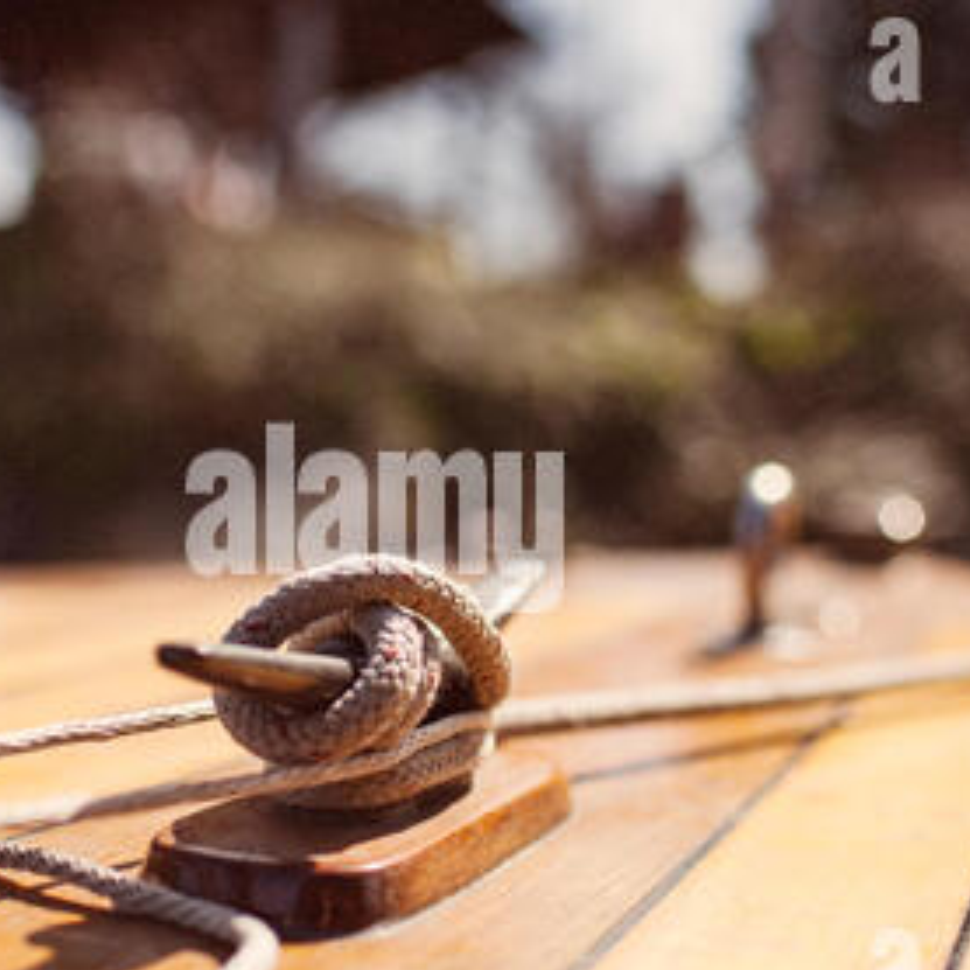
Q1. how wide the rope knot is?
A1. approximately 7.5 centimeters

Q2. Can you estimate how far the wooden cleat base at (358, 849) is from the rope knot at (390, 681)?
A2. approximately 4.6 centimeters

